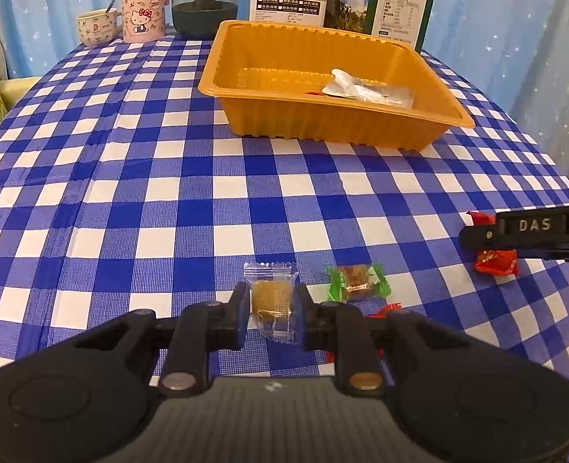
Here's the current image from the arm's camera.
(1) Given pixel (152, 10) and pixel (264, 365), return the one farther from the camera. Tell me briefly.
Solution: Farther: pixel (152, 10)
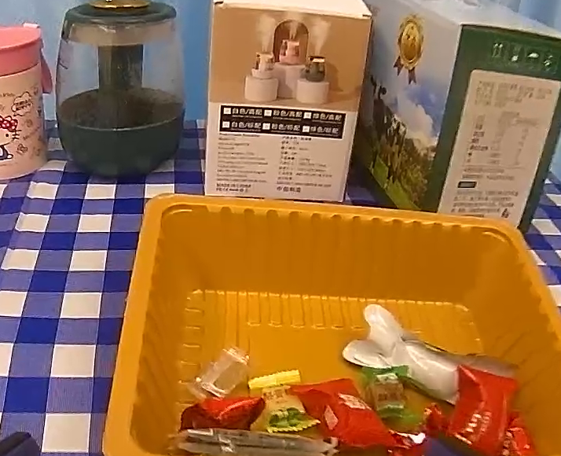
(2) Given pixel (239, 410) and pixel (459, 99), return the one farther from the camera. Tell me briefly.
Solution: Farther: pixel (459, 99)
